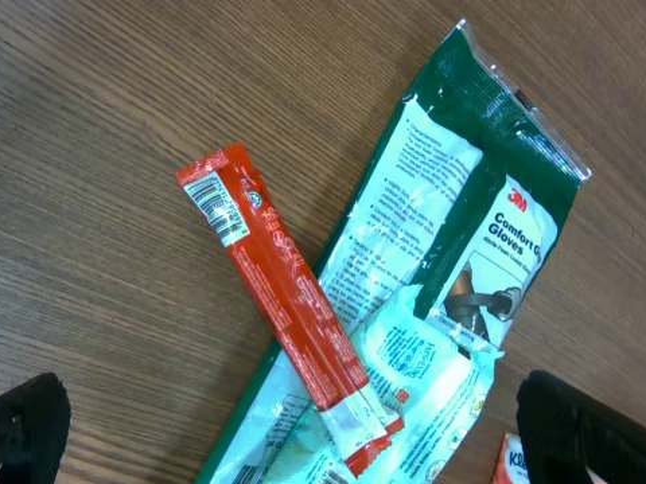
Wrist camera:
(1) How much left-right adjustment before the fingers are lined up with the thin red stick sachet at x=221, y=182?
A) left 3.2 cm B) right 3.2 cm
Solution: A
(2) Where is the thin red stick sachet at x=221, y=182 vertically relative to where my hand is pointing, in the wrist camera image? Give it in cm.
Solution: Up 1.2 cm
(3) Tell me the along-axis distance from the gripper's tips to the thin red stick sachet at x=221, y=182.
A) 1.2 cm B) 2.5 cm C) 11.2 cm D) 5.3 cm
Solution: C
